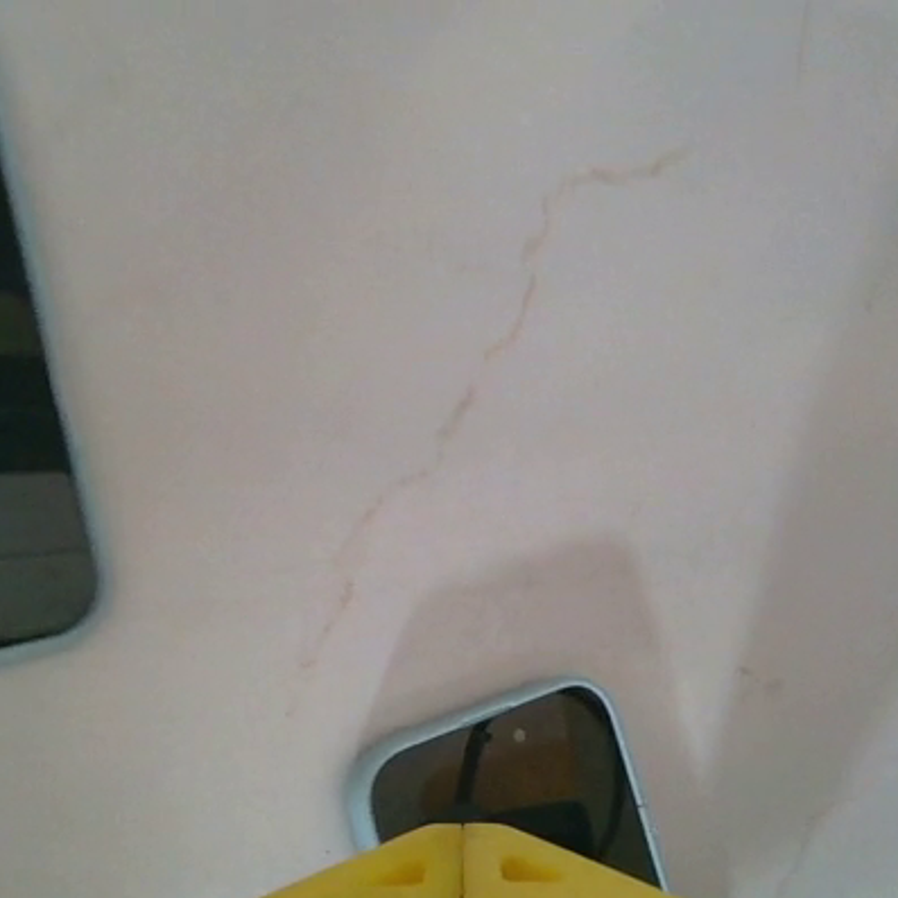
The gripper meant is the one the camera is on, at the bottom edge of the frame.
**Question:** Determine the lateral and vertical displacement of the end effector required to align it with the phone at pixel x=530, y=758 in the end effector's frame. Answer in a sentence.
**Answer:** Go 1.8 cm to the right and 7.7 cm down.

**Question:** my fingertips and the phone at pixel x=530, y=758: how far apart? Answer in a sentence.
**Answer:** The phone at pixel x=530, y=758 is 13.7 cm away.

